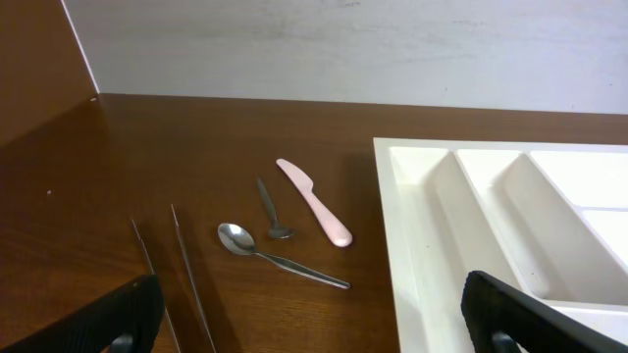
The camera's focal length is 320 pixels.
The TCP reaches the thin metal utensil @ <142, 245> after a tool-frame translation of 176 millimetres to the left, 133 millimetres down and 189 millimetres forward.
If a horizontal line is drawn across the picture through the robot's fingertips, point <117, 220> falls above it.
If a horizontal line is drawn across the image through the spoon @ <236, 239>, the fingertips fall below it.
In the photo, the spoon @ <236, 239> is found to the left of the gripper.
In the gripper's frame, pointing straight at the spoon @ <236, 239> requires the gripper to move down.
